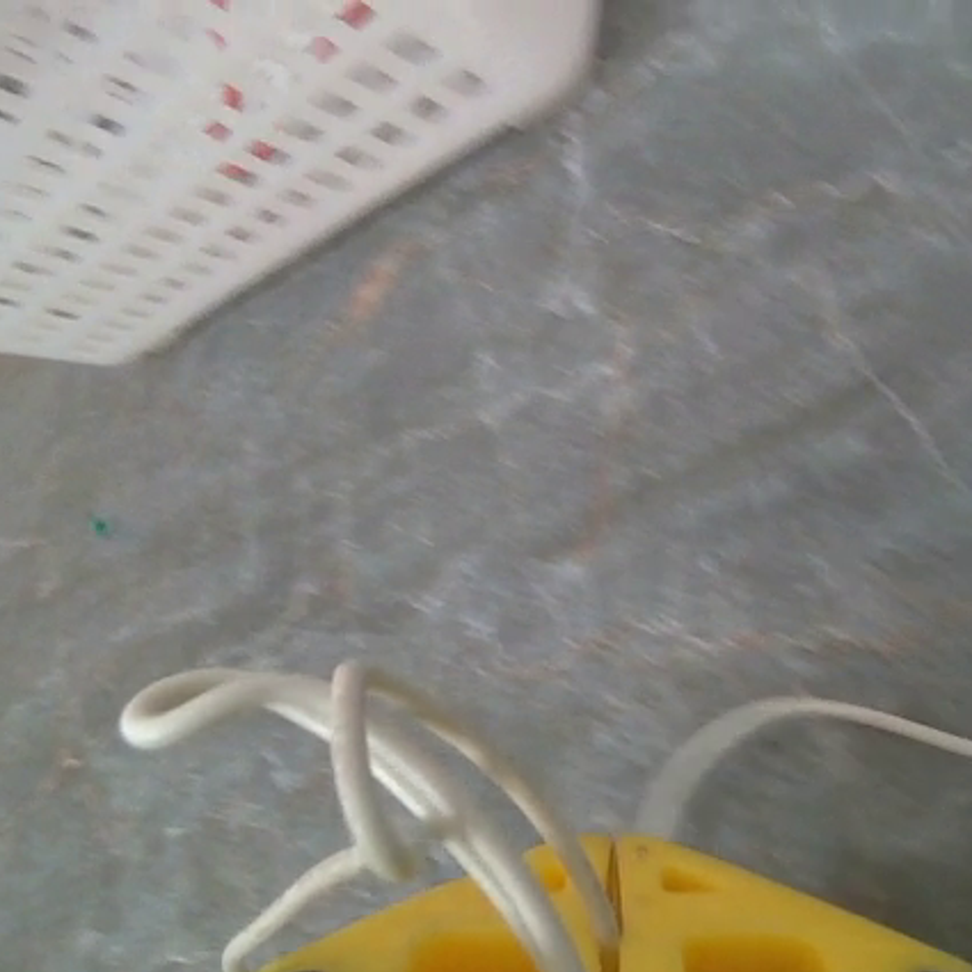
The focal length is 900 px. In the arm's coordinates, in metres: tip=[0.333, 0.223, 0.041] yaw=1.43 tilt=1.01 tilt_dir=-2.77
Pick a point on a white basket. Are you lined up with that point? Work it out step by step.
White basket: at (97, 165)
Going straight down, the gripper lands at: (621, 877)
Offset right in the image ≈ -0.098 m
Offset up in the image ≈ 0.128 m
Image right, in the arm's axes = (cos(yaw), sin(yaw)) = (cos(1.43), sin(1.43)) = (0.140, 0.990)
Image up, in the arm's axes = (-sin(yaw), cos(yaw)) = (-0.990, 0.140)
Move = offset right × image right + offset up × image up = -0.098 × (0.140, 0.990) + 0.128 × (-0.990, 0.140) = (-0.140, -0.079) m
Target = tip + move = (0.333, 0.223) + (-0.140, -0.079) = (0.193, 0.144) m
Distance to move = √((-0.140)² + (-0.079)²) = 0.161 m
Lined up (within 0.02 m)? 0.161 ≥ 0.02, so no
